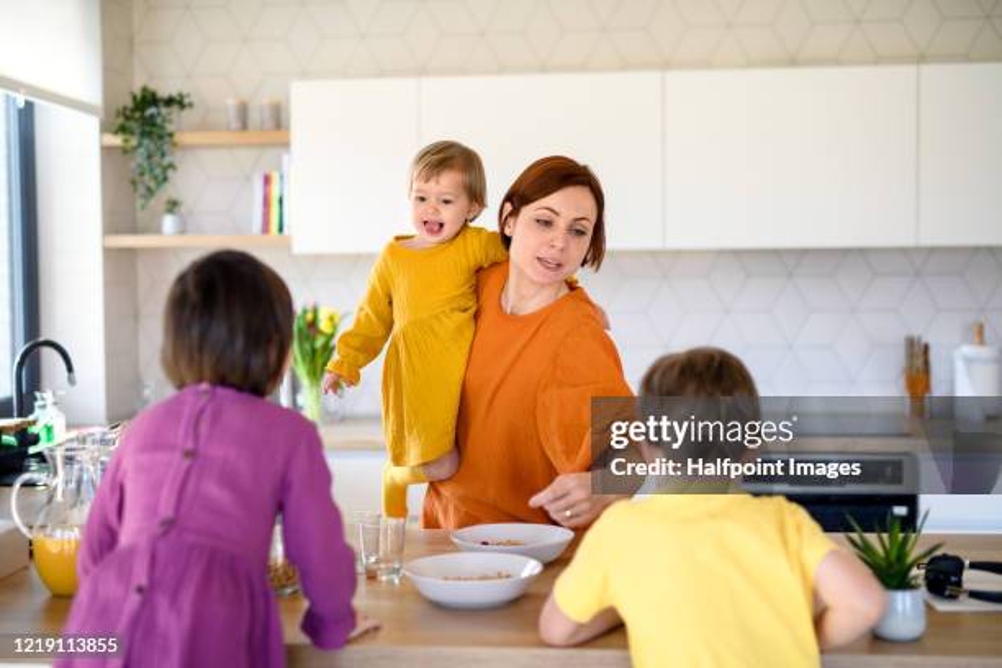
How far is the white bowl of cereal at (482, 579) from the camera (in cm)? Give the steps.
Endpoints: (405, 571), (542, 571)
Actual span: about 22.0 cm
Apparent span = 542 - 405 = 137 px
Focal length: about 1110 px
Depth = focal length * actual span / apparent span = 1110 * 22.0 / 137 = 178.2 cm
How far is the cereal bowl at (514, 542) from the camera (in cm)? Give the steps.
Endpoints: (454, 530), (566, 550)
Actual span: about 20.8 cm
Apparent span = sqrt((566 - 454)^2 + (550 - 530)^2) = 114 px
Depth = focal length * actual span / apparent span = 1110 * 20.8 / 114 = 202.5 cm
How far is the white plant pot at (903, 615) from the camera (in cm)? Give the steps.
Endpoints: (899, 590), (899, 642)
Actual span: about 7.5 cm
Apparent span = 642 - 590 = 52 px
Depth = focal length * actual span / apparent span = 1110 * 7.5 / 52 = 160.1 cm
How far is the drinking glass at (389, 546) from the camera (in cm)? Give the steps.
Endpoints: (392, 517), (389, 582)
Actual span: about 10.9 cm
Apparent span = sqrt((392 - 389)^2 + (582 - 517)^2) = 65 px
Depth = focal length * actual span / apparent span = 1110 * 10.9 / 65 = 186.1 cm
